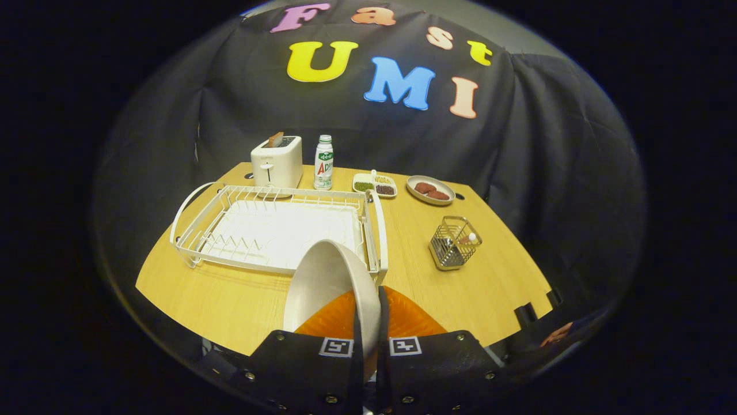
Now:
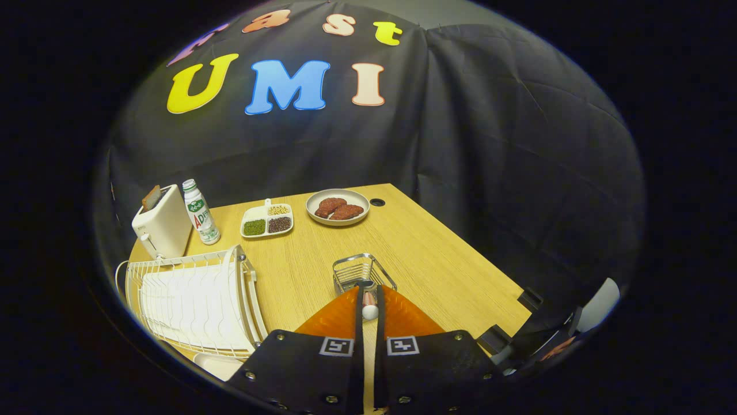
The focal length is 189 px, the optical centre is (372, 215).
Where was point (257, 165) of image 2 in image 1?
[364, 143]
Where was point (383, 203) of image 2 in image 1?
[463, 198]
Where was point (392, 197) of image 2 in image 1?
[470, 196]
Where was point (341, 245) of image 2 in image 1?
[432, 217]
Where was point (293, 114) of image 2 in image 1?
[402, 109]
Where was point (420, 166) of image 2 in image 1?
[494, 179]
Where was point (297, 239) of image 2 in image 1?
[399, 204]
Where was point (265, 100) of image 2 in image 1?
[381, 91]
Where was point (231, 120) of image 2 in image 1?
[350, 100]
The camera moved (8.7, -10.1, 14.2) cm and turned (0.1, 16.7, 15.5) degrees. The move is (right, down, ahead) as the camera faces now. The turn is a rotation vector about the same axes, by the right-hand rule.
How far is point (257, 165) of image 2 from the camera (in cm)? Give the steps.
In image 1: (364, 143)
Lens distortion: too large to triangulate
Estimated depth ≈ 64.3 cm
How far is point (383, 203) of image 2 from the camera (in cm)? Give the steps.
In image 1: (463, 198)
Lens distortion: too large to triangulate
Estimated depth ≈ 66.1 cm
